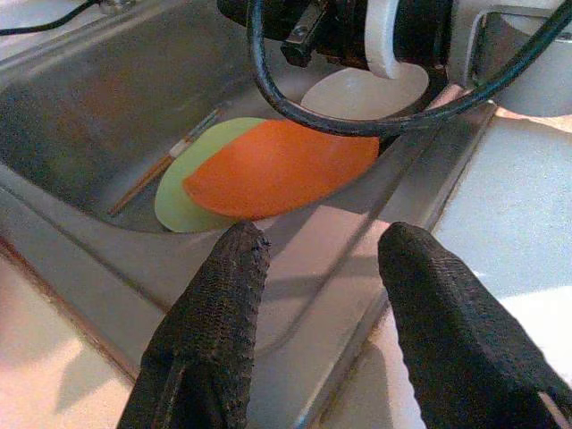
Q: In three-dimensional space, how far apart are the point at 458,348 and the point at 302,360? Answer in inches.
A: 2.2
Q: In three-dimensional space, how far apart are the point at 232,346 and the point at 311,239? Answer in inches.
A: 3.1
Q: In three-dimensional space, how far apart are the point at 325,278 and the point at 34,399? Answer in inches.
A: 4.3
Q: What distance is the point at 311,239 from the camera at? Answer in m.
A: 0.141
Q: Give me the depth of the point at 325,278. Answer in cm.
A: 12.7
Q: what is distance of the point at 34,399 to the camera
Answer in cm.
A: 12.5
